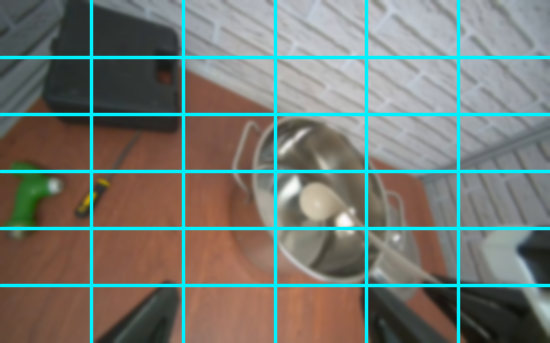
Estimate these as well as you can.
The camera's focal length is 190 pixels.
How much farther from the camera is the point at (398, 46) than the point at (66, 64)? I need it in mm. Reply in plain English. My estimate is 114 millimeters.
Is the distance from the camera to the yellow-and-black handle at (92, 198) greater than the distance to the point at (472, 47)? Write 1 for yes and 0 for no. 0
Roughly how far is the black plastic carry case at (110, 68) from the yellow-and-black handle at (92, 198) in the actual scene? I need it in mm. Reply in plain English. Roughly 215 millimeters.
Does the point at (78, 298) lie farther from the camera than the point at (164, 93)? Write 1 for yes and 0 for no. 0
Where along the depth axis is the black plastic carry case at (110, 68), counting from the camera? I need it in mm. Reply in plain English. Roughly 340 millimeters.
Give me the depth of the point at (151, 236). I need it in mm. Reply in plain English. Estimated at 330 millimeters.
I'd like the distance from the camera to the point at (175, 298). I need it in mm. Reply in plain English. About 92 millimeters from the camera.
